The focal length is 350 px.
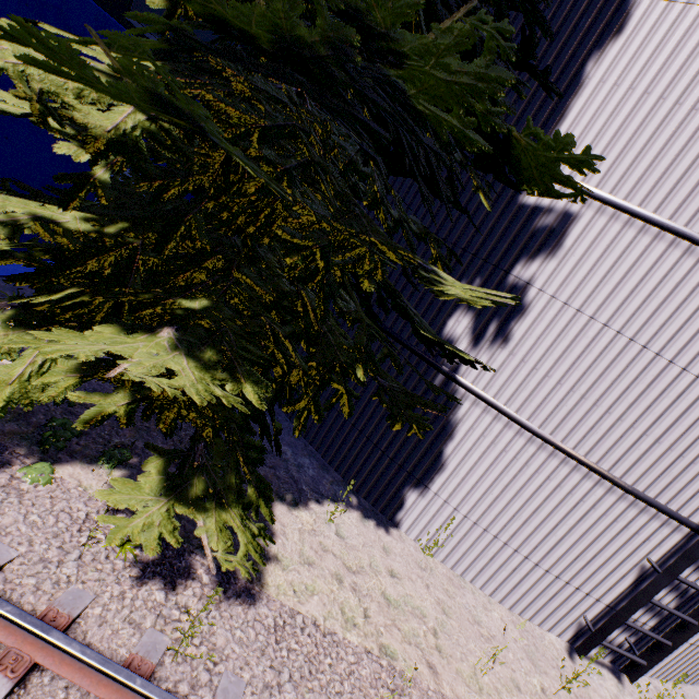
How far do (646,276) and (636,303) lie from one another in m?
0.34

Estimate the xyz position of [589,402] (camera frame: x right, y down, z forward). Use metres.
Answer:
(3.38, 0.75, 4.93)

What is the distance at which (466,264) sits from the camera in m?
5.43

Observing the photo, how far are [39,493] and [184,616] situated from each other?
2.00 metres

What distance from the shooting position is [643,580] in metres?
5.34

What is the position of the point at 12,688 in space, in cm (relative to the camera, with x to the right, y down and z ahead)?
(-231, 233, 240)

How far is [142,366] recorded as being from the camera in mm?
2688

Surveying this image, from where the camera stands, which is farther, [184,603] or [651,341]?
[651,341]

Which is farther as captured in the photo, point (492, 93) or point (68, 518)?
point (68, 518)

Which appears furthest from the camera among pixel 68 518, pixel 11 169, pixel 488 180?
pixel 11 169

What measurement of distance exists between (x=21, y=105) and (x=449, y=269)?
5.57 meters

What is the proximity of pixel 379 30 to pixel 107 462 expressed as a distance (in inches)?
196

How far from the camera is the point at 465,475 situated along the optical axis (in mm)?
5621

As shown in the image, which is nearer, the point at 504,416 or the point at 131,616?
the point at 131,616

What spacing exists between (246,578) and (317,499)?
1826 millimetres

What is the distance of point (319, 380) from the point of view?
4.80 meters

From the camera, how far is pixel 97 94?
2850 millimetres

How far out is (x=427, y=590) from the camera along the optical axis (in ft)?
17.3

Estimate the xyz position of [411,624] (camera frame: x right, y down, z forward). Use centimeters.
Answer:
(82, 364, 464)

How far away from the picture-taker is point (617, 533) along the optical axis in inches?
205

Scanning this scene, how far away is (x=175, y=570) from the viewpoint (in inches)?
145

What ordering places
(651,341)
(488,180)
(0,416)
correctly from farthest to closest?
(488,180), (651,341), (0,416)

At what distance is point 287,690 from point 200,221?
484 centimetres
